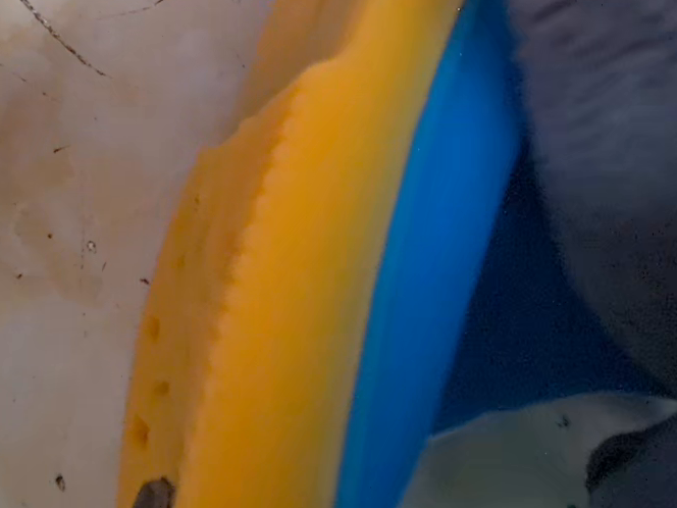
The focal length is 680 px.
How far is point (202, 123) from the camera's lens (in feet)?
0.458

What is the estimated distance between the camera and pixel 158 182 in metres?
0.137

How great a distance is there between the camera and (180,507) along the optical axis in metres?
0.062

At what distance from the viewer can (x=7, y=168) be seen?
0.128m

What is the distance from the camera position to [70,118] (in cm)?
13.2

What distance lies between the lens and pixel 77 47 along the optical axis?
13.2 centimetres
